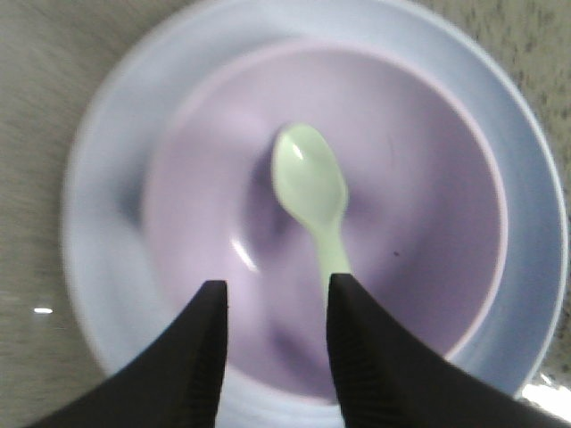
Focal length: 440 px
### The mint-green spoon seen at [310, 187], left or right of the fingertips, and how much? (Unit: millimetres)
It comes to 17mm right.

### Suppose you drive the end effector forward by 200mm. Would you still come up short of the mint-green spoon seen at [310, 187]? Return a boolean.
False

